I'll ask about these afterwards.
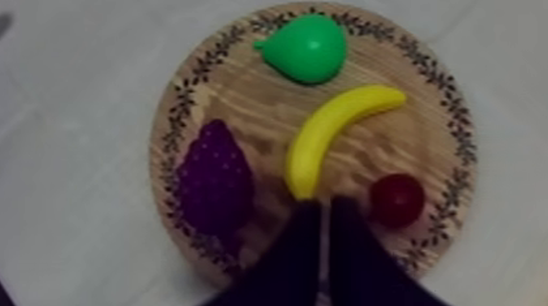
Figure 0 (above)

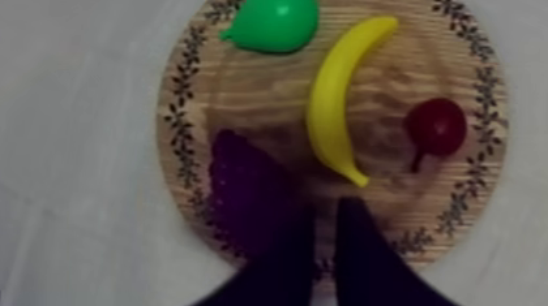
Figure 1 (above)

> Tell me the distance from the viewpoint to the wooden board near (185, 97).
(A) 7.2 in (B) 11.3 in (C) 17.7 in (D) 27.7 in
(C) 17.7 in
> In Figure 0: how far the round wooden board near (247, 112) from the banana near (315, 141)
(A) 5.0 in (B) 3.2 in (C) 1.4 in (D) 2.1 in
(B) 3.2 in
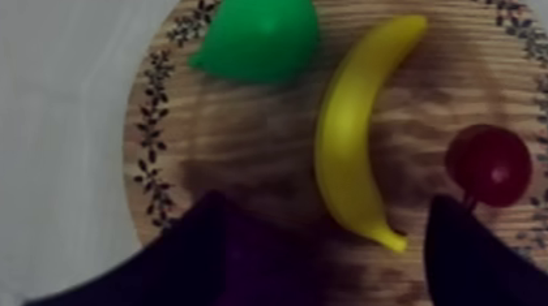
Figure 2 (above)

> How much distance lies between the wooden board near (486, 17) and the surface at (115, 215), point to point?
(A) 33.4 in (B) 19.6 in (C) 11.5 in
(C) 11.5 in
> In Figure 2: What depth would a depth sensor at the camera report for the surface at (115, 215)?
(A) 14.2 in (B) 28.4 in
(A) 14.2 in
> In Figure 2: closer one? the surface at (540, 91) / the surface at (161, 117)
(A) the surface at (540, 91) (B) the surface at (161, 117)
(A) the surface at (540, 91)
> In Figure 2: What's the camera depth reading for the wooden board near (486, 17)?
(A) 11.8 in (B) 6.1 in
(A) 11.8 in
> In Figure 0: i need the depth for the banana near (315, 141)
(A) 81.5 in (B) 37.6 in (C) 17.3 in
(C) 17.3 in
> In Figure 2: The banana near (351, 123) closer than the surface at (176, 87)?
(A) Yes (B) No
(A) Yes
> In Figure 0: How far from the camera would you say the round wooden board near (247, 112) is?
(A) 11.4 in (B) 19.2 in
(B) 19.2 in
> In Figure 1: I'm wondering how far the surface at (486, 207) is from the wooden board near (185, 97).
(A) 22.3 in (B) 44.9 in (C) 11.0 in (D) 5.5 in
(C) 11.0 in
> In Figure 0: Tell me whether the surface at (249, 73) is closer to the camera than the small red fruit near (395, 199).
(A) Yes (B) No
(B) No
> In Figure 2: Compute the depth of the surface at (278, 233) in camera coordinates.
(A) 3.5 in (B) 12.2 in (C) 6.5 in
(B) 12.2 in
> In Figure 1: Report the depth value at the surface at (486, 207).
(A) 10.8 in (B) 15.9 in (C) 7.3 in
(B) 15.9 in
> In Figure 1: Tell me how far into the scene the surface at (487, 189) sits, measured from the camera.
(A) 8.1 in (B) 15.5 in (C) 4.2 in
(B) 15.5 in
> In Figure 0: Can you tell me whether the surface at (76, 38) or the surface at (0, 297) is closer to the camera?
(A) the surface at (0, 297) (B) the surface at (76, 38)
(A) the surface at (0, 297)
